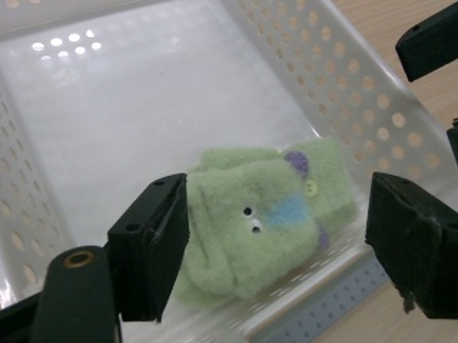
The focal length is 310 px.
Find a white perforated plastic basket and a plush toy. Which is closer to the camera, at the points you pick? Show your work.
White perforated plastic basket: pixel (108, 86), depth ≈ 24.1 cm
Plush toy: pixel (271, 196), depth ≈ 17.1 cm
Comparison: 17.1 < 24.1
Closer: plush toy
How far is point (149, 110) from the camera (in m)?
0.239
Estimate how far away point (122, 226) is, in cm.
7.0
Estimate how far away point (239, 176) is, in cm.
17.2
